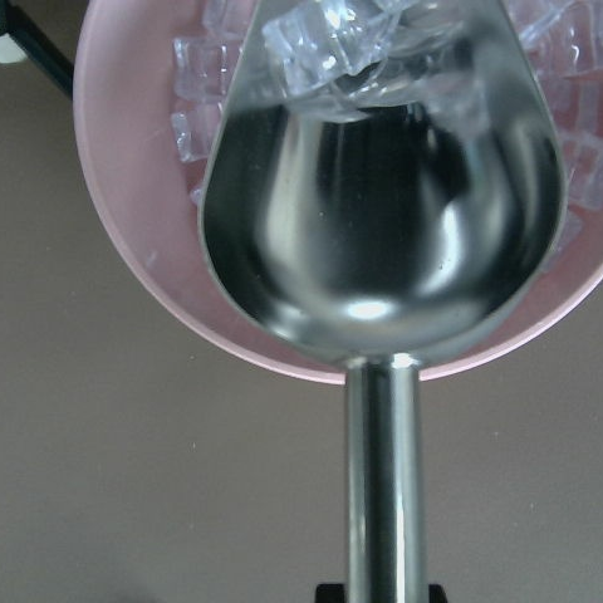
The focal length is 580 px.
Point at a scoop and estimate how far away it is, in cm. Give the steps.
Position in the image: (380, 238)
Endpoints: (204, 242), (499, 322)
Size in the image = sqrt((499 - 204)**2 + (322 - 242)**2) = 306 px
True size ~ 6.6 cm
Depth = focal length * true size / size in the image = 580 * 6.6 / 306 = 12.5 cm
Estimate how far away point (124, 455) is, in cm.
27.8
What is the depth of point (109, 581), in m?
0.274
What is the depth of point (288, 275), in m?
0.120
